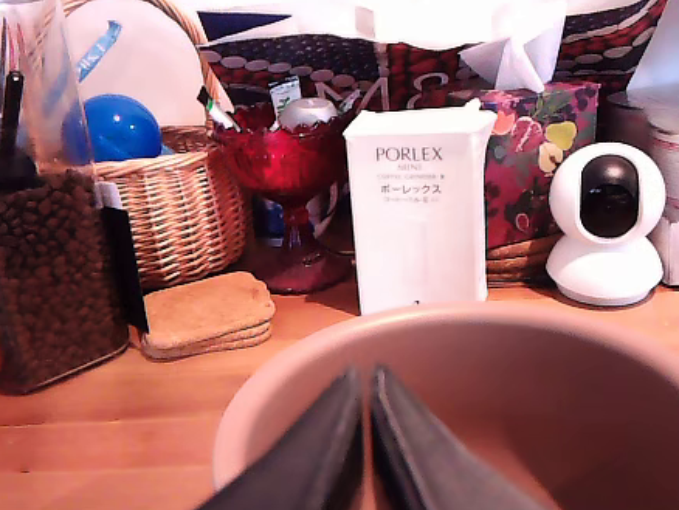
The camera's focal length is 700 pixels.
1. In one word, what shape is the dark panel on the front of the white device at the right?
Oval
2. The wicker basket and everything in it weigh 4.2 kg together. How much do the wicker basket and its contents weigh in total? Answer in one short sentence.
Together they weigh 4.2 kg.
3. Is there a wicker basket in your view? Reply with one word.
Yes
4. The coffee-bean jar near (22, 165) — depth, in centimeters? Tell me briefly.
Estimated at 39.6 cm.
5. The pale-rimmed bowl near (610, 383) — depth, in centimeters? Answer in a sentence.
Its depth is about 24.1 cm.
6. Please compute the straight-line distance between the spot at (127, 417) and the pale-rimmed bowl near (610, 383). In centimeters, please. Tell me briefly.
Somewhere around 26.7 cm.
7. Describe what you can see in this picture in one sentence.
My dark gripper fingers are over a large bowl on a wooden surface, with a clear container of brown pellets or beans, a wicker basket, a red glass dish, a white box, a floral tissue box and a rounded white device behind it.
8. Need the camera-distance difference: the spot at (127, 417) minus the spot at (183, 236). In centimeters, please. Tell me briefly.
About -13.8 cm.
